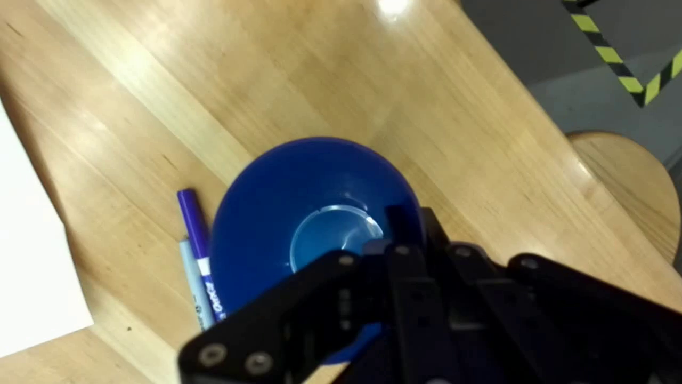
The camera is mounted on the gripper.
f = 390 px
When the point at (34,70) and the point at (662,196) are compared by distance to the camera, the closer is the point at (34,70).
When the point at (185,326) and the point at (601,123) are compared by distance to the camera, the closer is the point at (185,326).
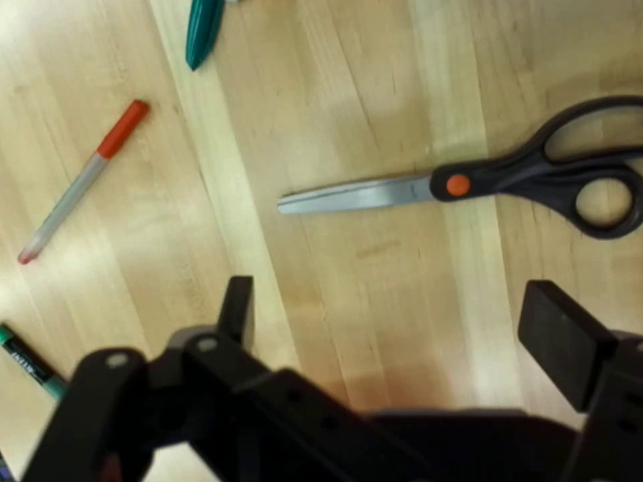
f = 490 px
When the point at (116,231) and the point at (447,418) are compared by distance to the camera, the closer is the point at (447,418).
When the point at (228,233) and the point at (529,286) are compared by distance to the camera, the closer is the point at (529,286).
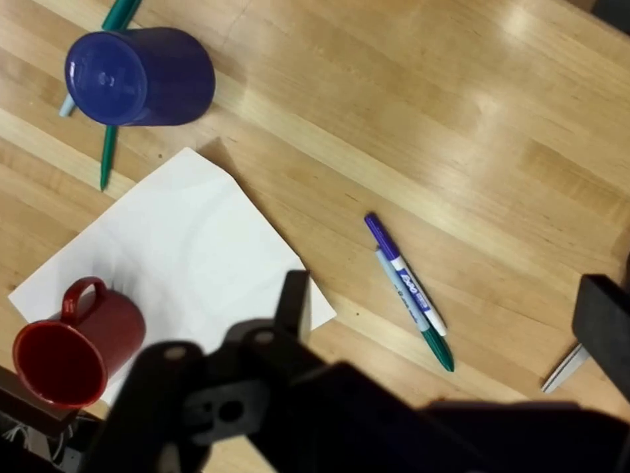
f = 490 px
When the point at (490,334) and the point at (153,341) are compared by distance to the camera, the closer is the point at (490,334).
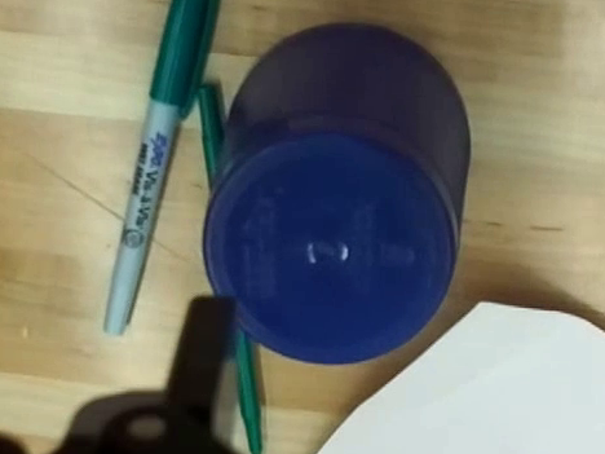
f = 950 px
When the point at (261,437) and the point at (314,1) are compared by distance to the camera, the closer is the point at (314,1).
